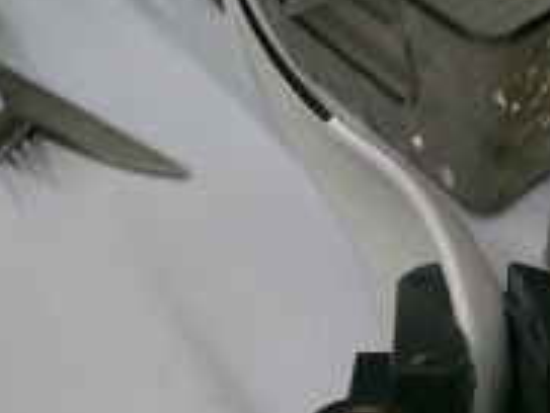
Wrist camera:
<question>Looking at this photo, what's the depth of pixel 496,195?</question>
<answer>22.0 cm</answer>
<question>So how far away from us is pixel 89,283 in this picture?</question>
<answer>24.9 cm</answer>
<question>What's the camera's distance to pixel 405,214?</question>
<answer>10.1 cm</answer>
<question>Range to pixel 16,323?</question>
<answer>24.6 cm</answer>
